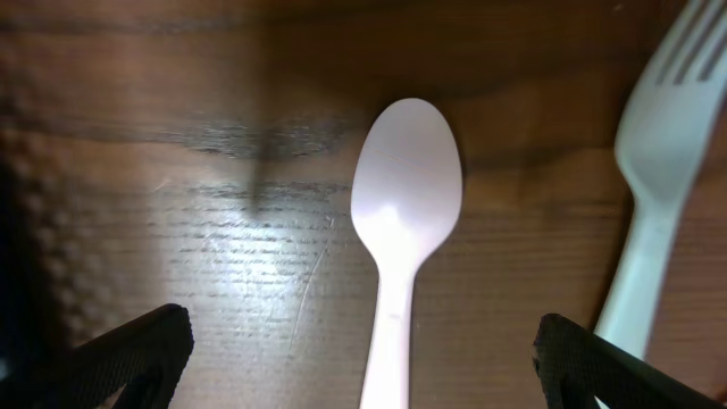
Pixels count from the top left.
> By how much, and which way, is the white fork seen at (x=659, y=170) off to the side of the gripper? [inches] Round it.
4 inches to the right.
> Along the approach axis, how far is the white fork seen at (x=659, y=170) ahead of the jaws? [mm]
38 millimeters.
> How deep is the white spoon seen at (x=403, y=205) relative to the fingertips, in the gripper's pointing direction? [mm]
36 millimeters.
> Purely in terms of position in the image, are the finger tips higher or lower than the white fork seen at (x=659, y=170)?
Lower.
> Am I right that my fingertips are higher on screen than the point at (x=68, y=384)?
Yes.
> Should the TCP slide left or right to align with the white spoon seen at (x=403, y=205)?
Right.
